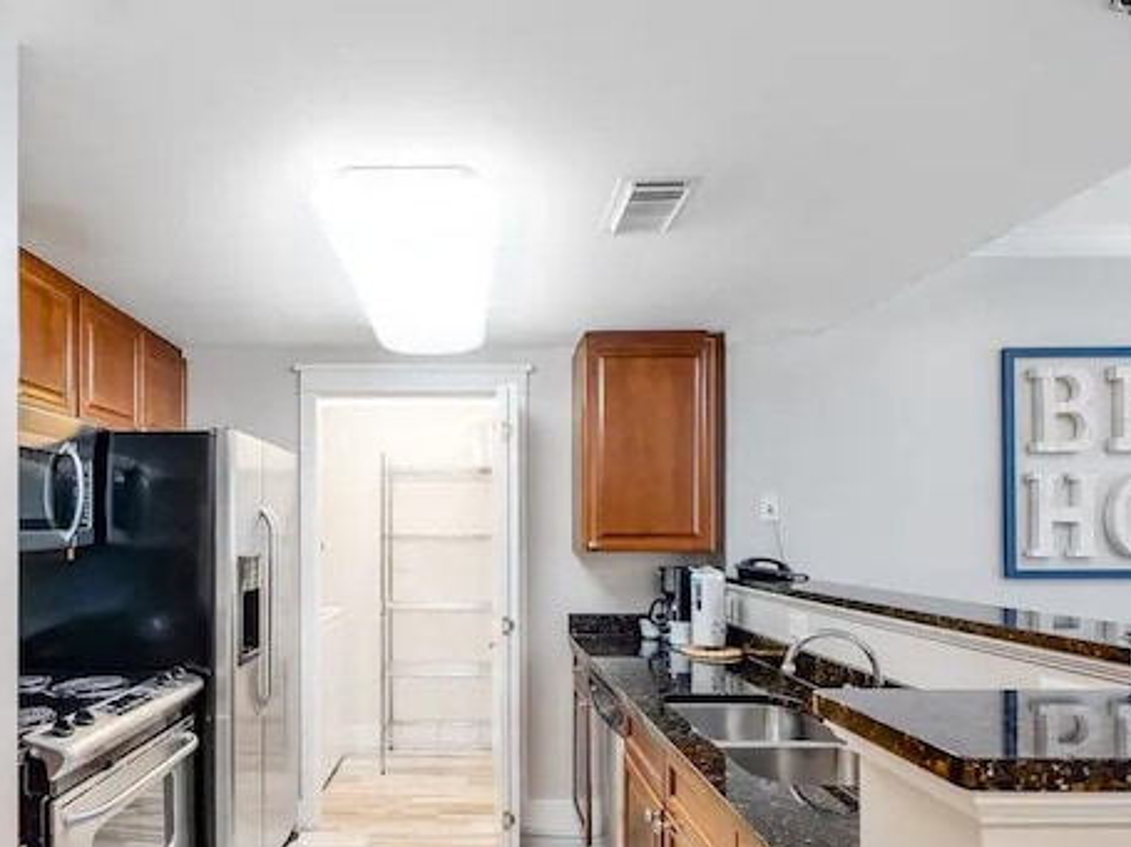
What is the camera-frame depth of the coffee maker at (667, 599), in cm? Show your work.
Opposite edges: (670, 565), (666, 633)
Actual span across the line of sight ≈ 28.8 cm
Apparent span = √((670 − 666)² + (633 − 565)²) = 68 px
Focal length ≈ 860 px
Depth = focal length × actual span / apparent span = 860 × 28.8 / 68 = 364.2 cm
